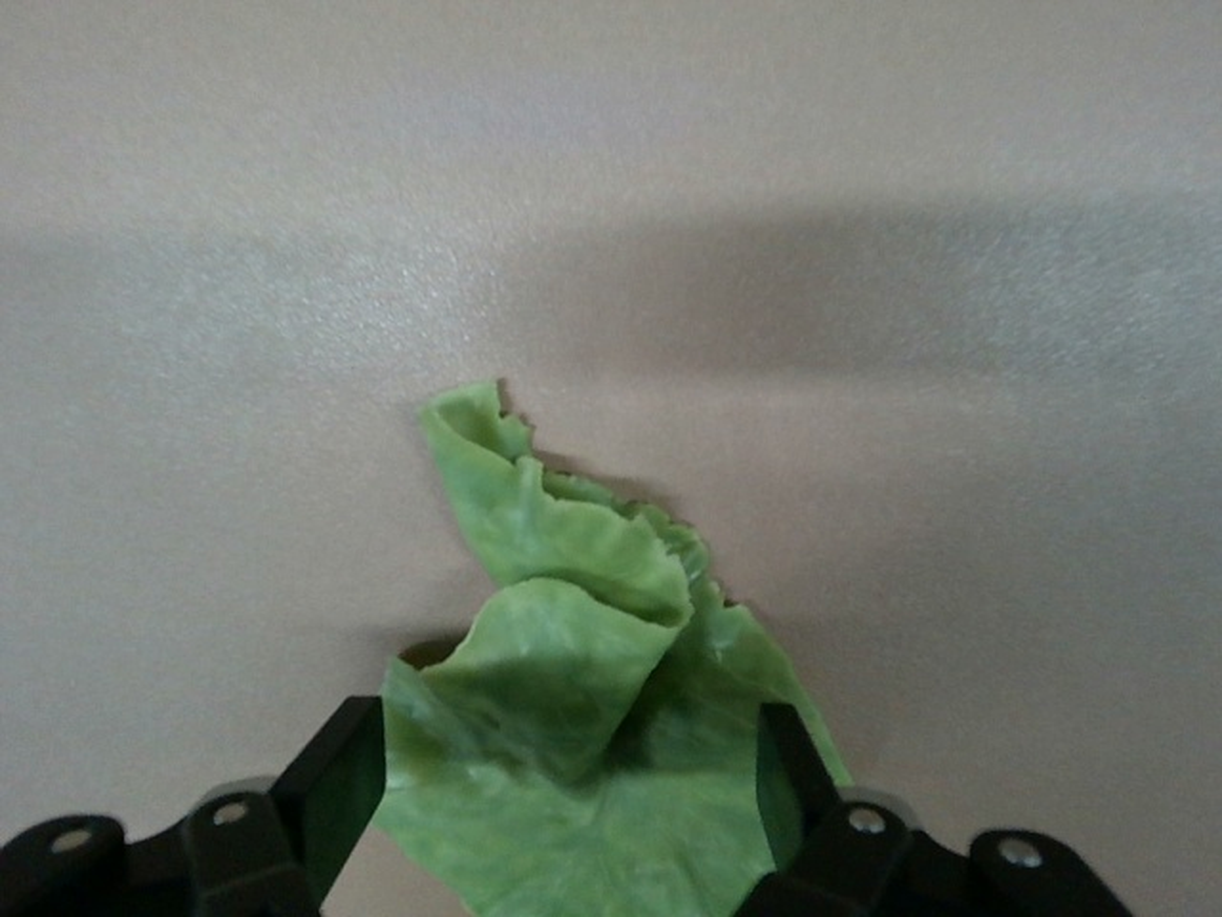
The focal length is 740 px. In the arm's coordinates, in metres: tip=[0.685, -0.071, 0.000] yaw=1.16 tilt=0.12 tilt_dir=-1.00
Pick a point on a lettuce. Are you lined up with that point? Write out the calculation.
Lettuce: pixel (573, 669)
Where the gripper would land: (570, 746)
Error right in the image ~ 0.003 m
Error up in the image ~ 0.024 m
Image right, in the arm's axes = (cos(yaw), sin(yaw)) = (cos(1.16), sin(1.16)) = (0.399, 0.917)
Image up, in the arm's axes = (-sin(yaw), cos(yaw)) = (-0.917, 0.399)
Move = error right * image right + error up * image up = 0.003 * (0.399, 0.917) + 0.024 * (-0.917, 0.399) = (-0.021, 0.012) m
Goal = tip + move = (0.685, -0.071) + (-0.021, 0.012) = (0.664, -0.059) m
Distance to move = sqrt((-0.021)**2 + 0.012**2) = 0.024 m
Lined up (within 0.02 m)? 0.024 >= 0.02, so no
